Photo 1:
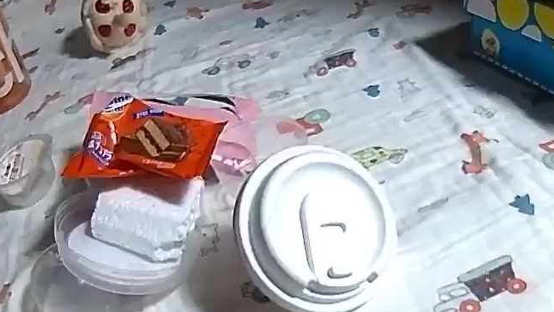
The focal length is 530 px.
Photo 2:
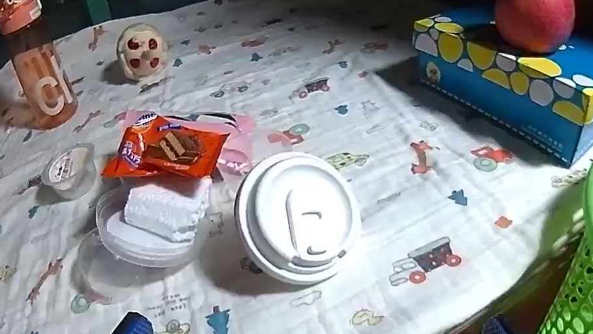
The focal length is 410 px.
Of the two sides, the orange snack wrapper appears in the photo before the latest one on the left.
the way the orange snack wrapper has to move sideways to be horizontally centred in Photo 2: right.
